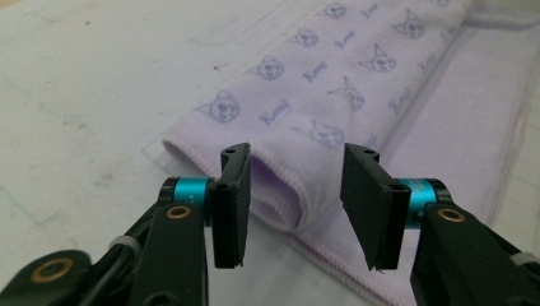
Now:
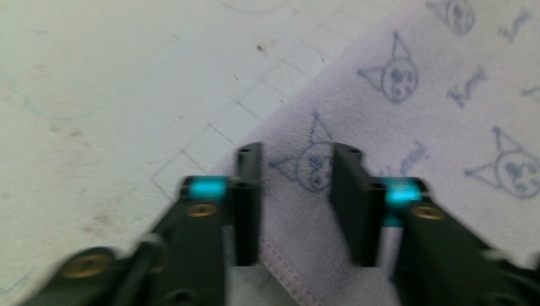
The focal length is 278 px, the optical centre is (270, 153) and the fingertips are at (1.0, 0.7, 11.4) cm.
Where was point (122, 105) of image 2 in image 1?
[117, 106]
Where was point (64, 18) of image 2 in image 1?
[65, 48]
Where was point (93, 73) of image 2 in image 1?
[92, 86]
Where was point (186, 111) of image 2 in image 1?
[164, 109]
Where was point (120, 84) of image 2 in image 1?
[114, 93]
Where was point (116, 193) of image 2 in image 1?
[116, 161]
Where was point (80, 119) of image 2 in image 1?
[85, 116]
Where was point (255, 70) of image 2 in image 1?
[212, 82]
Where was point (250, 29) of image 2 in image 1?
[209, 56]
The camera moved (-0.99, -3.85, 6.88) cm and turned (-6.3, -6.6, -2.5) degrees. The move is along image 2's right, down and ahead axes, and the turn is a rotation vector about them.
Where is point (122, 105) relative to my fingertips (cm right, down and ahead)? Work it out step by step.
Match in image 1: (117, 106)
Lens distortion: small
Corrected for the turn = (117, 106) rotated by (6.3, 6.6, 2.5) degrees = (156, 71)
Shift in x = 156 − 122 = 34 px
Pixels from centre = 156 − 270 = -114 px
Depth = (focal length × move right − pixels from centre × move ahead) ÷ shift = (278 × (-0.99) − (-114) × 6.88) ÷ 34 = (-275.22 − (-784.32)) ÷ 34 = 509.1 ÷ 34 = 15.0 cm
Right of the camera = (x − centre x) × depth ÷ focal length = (122 − 270) × 15.0 ÷ 278 = -8.0 cm
Down from the camera = (y − centre y) × depth ÷ focal length = (105 − 153) × 15.0 ÷ 278 = -2.6 cm
From the fingertips = (right, down, depth) − fingertips = (-8.0, -2.6, 15.0) − (1.0, 0.7, 11.4) = (-9.0, -3.3, 3.6) cm
Between the fingers? no
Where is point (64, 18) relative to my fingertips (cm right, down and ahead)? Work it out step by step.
Match in image 1: (65, 48)
Lens distortion: small
Corrected for the turn = (65, 48) rotated by (6.3, 6.6, 2.5) degrees = (108, 13)
Shift in x = 108 − 64 = 44 px
Pixels from centre = 108 − 270 = -162 px
Depth = (focal length × move right − pixels from centre × move ahead) ÷ shift = (278 × (-0.99) − (-162) × 6.88) ÷ 44 = (-275.22 − (-1114.56)) ÷ 44 = 839.34 ÷ 44 = 19.1 cm
Right of the camera ≈ -14.4 cm
Down from the camera ≈ -9.3 cm
From the fingertips = (right, down, depth) − fingertips = (-14.4, -9.3, 19.1) − (1.0, 0.7, 11.4) = (-15.4, -10.0, 7.7) cm
Between the fingers? no
